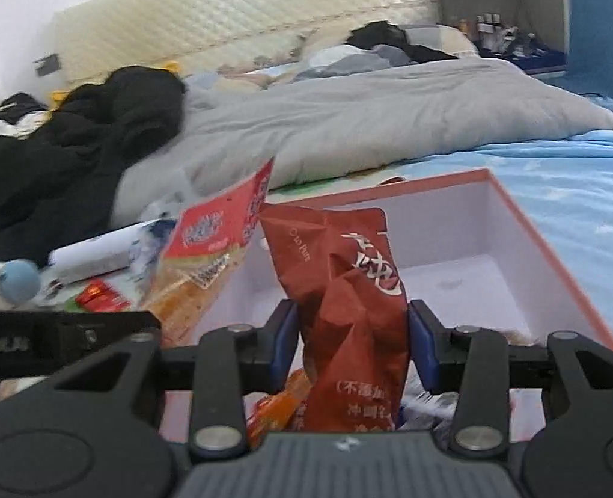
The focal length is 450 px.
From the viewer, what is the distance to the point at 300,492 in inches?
1.97

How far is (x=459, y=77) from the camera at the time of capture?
962mm

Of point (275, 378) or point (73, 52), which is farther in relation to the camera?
point (73, 52)

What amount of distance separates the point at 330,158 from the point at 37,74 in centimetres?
199.7

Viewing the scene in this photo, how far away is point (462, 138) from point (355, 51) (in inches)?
25.91

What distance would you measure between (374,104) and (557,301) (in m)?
0.672

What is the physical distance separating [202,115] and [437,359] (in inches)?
37.02

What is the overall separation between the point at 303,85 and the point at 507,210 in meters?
0.834

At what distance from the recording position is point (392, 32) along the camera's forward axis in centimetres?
150.7

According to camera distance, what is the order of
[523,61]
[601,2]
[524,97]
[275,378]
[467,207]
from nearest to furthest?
1. [275,378]
2. [467,207]
3. [524,97]
4. [601,2]
5. [523,61]

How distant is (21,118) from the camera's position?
1.793m

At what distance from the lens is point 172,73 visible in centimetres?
93.7

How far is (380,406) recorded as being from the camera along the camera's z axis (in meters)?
0.111

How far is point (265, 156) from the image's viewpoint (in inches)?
31.50

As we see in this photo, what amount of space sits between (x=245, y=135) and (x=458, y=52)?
39.63 inches

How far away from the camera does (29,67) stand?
6.200 feet

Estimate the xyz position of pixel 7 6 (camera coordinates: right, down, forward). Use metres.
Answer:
(-1.625, -1.201, 1.702)

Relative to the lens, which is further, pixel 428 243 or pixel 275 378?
pixel 428 243

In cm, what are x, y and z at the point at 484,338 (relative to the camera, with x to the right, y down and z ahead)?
(3.9, 2.0, 9.2)

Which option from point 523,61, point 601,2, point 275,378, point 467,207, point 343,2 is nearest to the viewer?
point 275,378

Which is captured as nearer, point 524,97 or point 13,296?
point 13,296

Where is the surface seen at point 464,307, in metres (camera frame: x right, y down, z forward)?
(0.170, 0.066, 0.464)

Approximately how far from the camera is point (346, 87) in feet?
3.425
